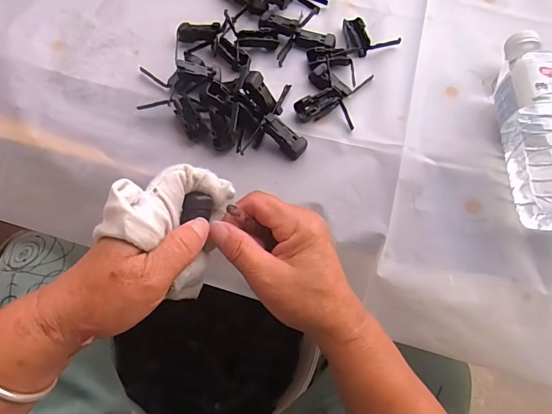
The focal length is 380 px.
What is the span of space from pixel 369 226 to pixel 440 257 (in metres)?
0.069

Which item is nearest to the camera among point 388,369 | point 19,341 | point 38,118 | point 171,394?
point 19,341

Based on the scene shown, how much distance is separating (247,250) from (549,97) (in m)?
0.308

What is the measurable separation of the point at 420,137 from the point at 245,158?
0.177m

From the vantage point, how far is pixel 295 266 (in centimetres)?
24.5

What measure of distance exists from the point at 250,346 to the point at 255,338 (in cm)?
1.1

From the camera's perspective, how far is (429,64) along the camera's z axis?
0.425 meters

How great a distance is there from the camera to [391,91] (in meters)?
0.406

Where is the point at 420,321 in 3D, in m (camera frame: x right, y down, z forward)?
(0.122, 0.097, 0.324)

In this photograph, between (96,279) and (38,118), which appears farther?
(38,118)

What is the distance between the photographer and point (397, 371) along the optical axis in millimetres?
264

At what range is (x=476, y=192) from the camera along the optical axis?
36.2cm

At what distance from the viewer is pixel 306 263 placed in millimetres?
245

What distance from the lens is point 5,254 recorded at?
0.371 m

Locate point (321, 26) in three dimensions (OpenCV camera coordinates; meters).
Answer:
(0.053, -0.209, 0.443)

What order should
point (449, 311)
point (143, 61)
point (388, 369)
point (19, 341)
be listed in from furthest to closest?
1. point (143, 61)
2. point (449, 311)
3. point (388, 369)
4. point (19, 341)

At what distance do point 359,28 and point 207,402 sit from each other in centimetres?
49.9

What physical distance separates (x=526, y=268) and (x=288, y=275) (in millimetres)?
226

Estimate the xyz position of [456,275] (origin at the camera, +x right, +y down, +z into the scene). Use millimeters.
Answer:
(157, 60, 333)

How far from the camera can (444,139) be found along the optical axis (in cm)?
38.4

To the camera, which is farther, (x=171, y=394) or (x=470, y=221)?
(x=171, y=394)

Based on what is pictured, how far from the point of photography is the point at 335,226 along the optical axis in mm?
342

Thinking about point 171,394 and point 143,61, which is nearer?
point 143,61
